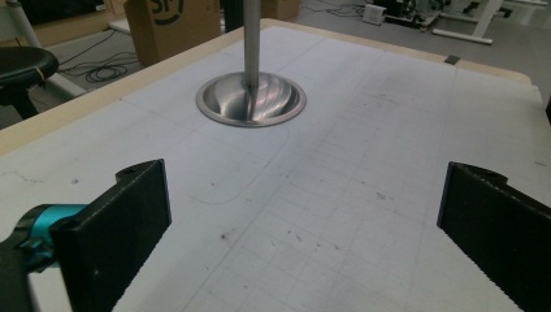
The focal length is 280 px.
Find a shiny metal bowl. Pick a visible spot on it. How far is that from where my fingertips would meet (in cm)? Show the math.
Where the fingertips would meet: pixel (299, 174), depth ≈ 11.4 cm
Shiny metal bowl: pixel (226, 98), depth ≈ 36.9 cm
Ahead = object depth - fingertip depth = 36.9 - 11.4 = 25.5 cm
Right of the fingertips ≈ -7.4 cm
Down from the fingertips ≈ -8.3 cm
Total distance = sqrt(ahead^2 + right^2 + down^2) = sqrt(25.5^2 + (-7.4)^2 + (-8.3)^2) = 27.8 cm
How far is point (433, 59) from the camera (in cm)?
55.0
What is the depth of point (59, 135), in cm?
30.6
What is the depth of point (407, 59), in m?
0.53
